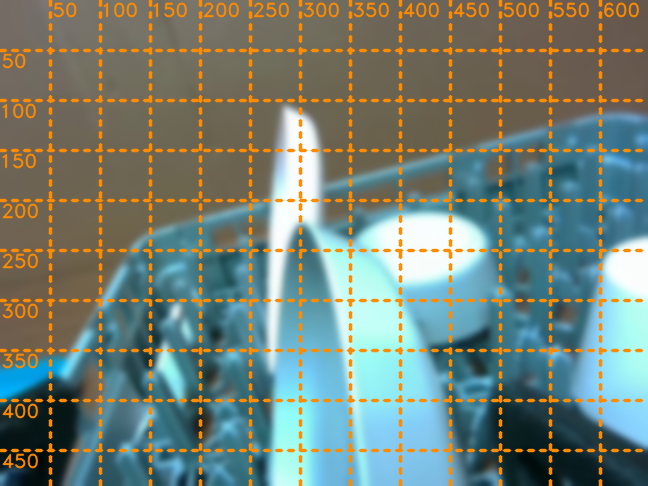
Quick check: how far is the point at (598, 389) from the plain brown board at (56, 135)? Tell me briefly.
64.7 centimeters

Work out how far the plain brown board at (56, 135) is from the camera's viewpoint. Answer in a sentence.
The camera is 56.9 centimeters from the plain brown board at (56, 135).

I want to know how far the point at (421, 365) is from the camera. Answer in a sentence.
I'd say 8.8 centimeters.

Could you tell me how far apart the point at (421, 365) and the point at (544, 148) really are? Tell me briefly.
About 42.3 centimeters apart.

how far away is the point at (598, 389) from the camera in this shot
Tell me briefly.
23.1 centimeters from the camera.

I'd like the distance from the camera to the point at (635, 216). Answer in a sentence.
It's roughly 42.2 centimeters from the lens.

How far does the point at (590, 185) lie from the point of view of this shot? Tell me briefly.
Close to 45.1 centimeters.

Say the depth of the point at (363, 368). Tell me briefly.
Estimated at 8.4 centimeters.

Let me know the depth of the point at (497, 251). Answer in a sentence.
It's roughly 37.5 centimeters from the lens.

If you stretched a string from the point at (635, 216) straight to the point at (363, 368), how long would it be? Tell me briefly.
About 43.7 centimeters, straight-line.

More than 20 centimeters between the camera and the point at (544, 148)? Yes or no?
yes

